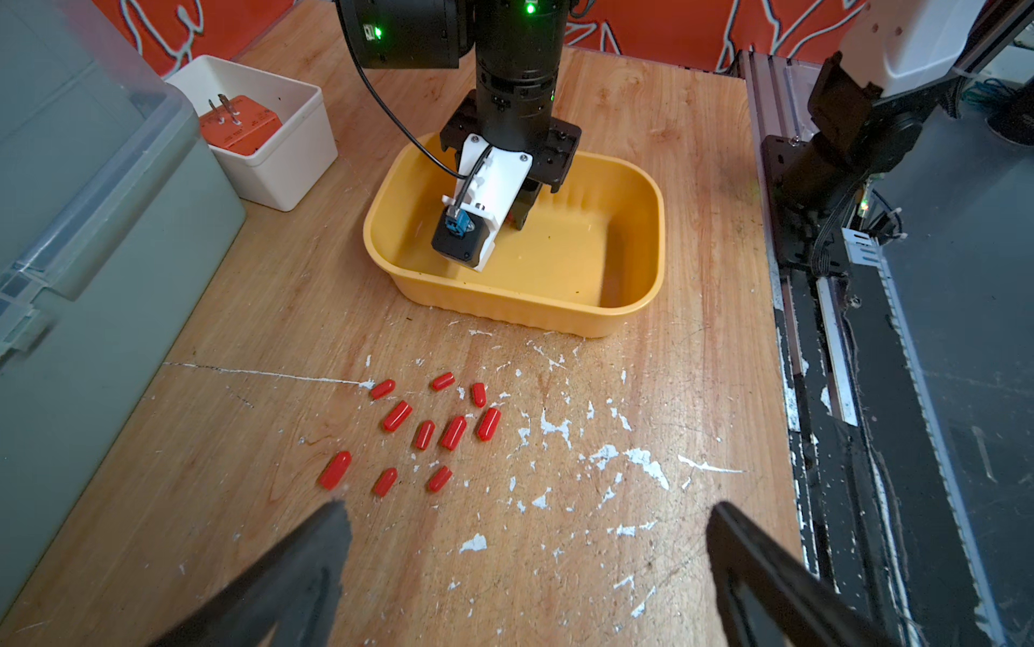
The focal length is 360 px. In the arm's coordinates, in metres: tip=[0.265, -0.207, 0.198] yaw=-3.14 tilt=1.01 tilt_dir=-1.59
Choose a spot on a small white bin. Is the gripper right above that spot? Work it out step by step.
Small white bin: pixel (274, 176)
Spot straight below the gripper: (515, 534)
Offset right in the image ~ -0.229 m
Offset up in the image ~ 0.271 m
Image right, in the arm's axes = (cos(yaw), sin(yaw)) = (cos(-3.14), sin(-3.14)) = (-1.000, -0.002)
Image up, in the arm's axes = (-sin(yaw), cos(yaw)) = (0.002, -1.000)
Move = offset right * image right + offset up * image up = -0.229 * (-1.000, -0.002) + 0.271 * (0.002, -1.000) = (0.230, -0.271) m
Target = tip + move = (0.265, -0.207) + (0.230, -0.271) = (0.495, -0.478) m
Distance to move = sqrt(0.230**2 + (-0.271)**2) = 0.355 m
Lined up (within 0.02 m)? 0.355 >= 0.02, so no
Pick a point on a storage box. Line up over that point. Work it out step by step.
Storage box: pixel (572, 273)
Spot straight below the gripper: (515, 534)
Offset right in the image ~ 0.055 m
Offset up in the image ~ 0.209 m
Image right, in the arm's axes = (cos(yaw), sin(yaw)) = (cos(-3.14), sin(-3.14)) = (-1.000, -0.002)
Image up, in the arm's axes = (-sin(yaw), cos(yaw)) = (0.002, -1.000)
Move = offset right * image right + offset up * image up = 0.055 * (-1.000, -0.002) + 0.209 * (0.002, -1.000) = (-0.055, -0.209) m
Target = tip + move = (0.265, -0.207) + (-0.055, -0.209) = (0.210, -0.416) m
Distance to move = sqrt((-0.055)**2 + (-0.209)**2) = 0.216 m
Lined up before moving (within 0.02 m)? 0.216 >= 0.02, so no
